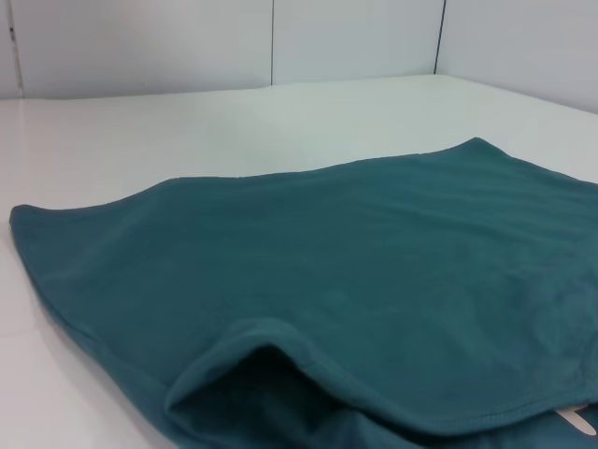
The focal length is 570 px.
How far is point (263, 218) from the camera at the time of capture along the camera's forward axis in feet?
1.582

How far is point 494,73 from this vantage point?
1.072 m

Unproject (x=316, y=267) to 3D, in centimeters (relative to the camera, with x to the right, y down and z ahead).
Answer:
(1.7, 2.8, 40.7)

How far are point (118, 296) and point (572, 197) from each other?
0.432m

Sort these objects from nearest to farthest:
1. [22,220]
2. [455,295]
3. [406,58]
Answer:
[455,295], [22,220], [406,58]

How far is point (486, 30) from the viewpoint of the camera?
106.8 centimetres

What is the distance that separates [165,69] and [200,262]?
575 mm

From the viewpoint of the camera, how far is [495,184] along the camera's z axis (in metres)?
0.582

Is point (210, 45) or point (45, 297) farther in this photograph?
point (210, 45)

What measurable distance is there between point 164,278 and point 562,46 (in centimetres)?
84.4

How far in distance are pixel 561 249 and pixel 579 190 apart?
0.498 ft

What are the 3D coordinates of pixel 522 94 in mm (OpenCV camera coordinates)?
(410, -240, 1026)

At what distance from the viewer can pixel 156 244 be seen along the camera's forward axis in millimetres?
429

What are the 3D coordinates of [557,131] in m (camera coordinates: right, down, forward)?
(0.368, -0.135, 0.800)

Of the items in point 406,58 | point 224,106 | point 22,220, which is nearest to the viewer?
point 22,220

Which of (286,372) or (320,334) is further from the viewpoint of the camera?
(320,334)

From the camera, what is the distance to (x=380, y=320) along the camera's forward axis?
13.70 inches

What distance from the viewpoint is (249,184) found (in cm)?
55.3

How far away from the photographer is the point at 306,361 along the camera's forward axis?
276 mm

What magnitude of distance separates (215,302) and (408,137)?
0.453 m

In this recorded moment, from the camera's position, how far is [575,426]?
274 millimetres

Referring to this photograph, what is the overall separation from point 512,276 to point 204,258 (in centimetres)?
22.0
